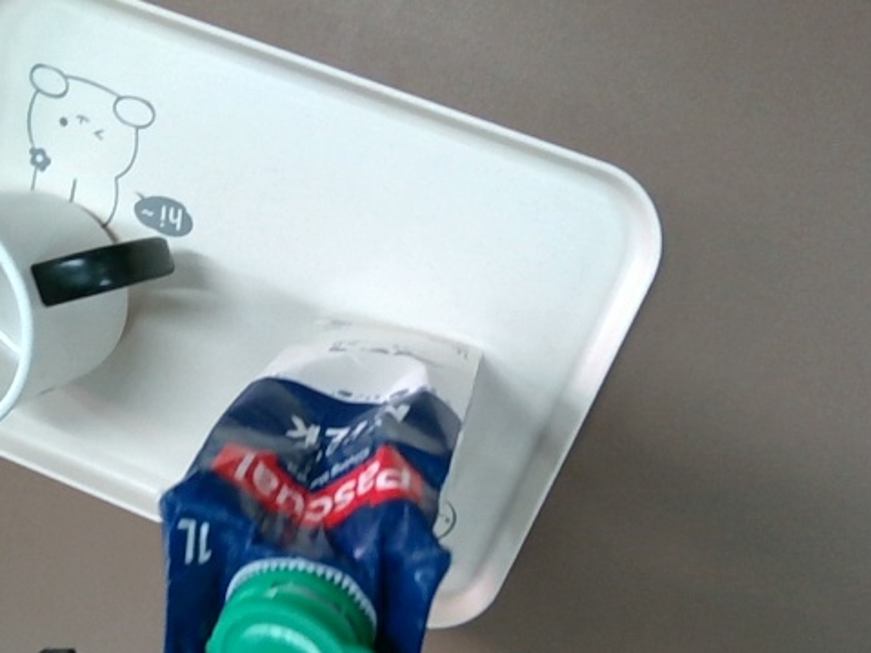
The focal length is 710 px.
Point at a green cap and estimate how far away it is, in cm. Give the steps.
Pixel: (288, 650)
Edges: (206, 646), (368, 646)
Span in pixels = 368 - 206 = 162 px
Actual span ~ 3.2 cm
Depth = focal length * actual span / span in pixels = 710 * 3.2 / 162 = 14.0 cm
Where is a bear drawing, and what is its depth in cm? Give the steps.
Pixel: (86, 126)
Edges: (27, 122), (132, 165)
Span in pixels = sqrt((132 - 27)**2 + (165 - 122)**2) = 113 px
Actual span ~ 5.2 cm
Depth = focal length * actual span / span in pixels = 710 * 5.2 / 113 = 32.7 cm
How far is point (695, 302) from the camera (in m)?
0.283
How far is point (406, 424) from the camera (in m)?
0.179
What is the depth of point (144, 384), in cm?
34.0
